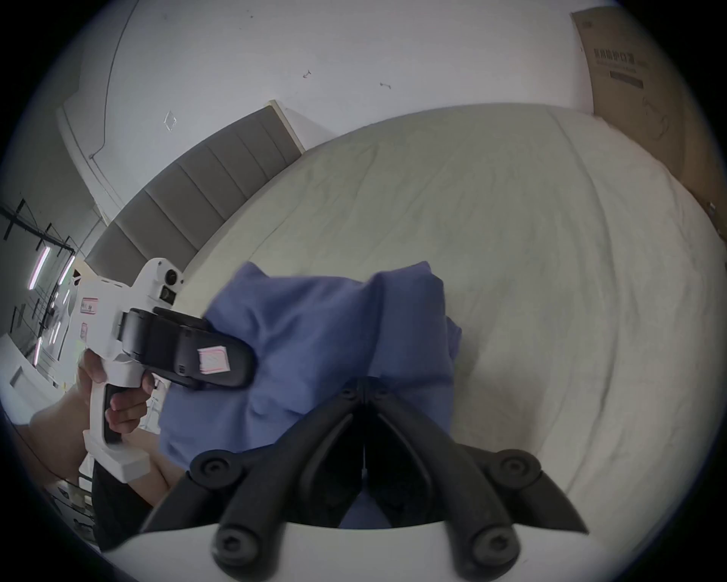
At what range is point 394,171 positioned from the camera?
33.1 cm

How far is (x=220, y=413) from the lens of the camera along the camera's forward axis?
11.5 centimetres

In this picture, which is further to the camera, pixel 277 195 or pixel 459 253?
pixel 277 195

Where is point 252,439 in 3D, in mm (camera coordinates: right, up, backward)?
(-74, -98, -108)

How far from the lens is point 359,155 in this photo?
47.8cm

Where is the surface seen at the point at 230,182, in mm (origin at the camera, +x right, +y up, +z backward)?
(-573, 469, -731)

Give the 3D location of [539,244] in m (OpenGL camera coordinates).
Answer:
(0.152, 0.040, -0.143)

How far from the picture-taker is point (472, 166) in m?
0.25

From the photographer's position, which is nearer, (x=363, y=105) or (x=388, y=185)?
(x=388, y=185)

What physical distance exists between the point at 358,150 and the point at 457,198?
17.41 inches

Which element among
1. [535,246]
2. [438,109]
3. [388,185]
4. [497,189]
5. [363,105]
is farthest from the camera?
[363,105]

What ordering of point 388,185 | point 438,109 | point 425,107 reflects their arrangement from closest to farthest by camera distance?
point 388,185
point 438,109
point 425,107

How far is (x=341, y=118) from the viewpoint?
2.840 feet

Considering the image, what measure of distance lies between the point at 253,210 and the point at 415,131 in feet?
1.77

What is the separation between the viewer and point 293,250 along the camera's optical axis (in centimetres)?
29.3

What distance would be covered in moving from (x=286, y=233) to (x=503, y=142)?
1.406ft

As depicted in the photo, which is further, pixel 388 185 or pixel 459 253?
pixel 388 185

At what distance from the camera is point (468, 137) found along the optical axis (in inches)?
13.09

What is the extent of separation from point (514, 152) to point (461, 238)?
0.24m

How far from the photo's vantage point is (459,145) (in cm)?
31.6

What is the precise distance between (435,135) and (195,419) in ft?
2.05

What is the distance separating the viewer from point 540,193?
17.4cm

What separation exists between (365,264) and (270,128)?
1.14 meters
